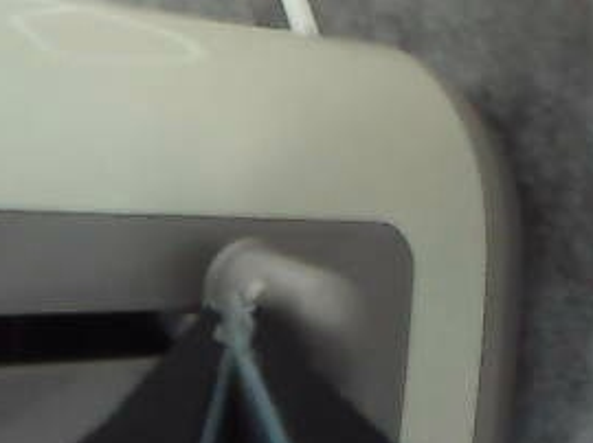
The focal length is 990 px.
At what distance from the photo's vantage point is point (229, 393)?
11.1cm

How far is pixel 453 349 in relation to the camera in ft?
0.609

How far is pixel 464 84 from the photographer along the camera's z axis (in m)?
0.218

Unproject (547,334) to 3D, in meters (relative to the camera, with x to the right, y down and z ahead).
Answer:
(0.050, 0.022, 0.201)

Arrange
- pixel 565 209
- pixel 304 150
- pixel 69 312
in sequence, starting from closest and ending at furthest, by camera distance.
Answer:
pixel 69 312 < pixel 304 150 < pixel 565 209

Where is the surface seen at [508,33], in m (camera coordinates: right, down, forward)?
(0.045, -0.040, 0.208)

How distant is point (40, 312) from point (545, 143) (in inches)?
4.37

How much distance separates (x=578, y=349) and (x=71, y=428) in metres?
0.103

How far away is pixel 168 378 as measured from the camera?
107 mm

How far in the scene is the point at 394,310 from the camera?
17.2 centimetres

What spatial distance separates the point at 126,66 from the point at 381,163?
0.049m

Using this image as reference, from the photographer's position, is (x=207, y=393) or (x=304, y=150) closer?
(x=207, y=393)

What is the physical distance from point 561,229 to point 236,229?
3.01 inches

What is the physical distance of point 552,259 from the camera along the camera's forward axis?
0.657 ft

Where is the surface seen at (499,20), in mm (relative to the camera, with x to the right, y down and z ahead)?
(43, -43, 210)

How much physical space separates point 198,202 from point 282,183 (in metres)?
0.016

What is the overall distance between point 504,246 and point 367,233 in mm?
40

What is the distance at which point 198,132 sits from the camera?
0.151 meters

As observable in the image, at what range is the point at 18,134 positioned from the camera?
0.133 meters

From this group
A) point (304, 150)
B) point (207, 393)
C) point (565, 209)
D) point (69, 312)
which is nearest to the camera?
point (207, 393)

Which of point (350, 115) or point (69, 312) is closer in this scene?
point (69, 312)

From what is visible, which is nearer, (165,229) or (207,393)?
(207,393)

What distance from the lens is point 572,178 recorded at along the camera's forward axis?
19.6cm
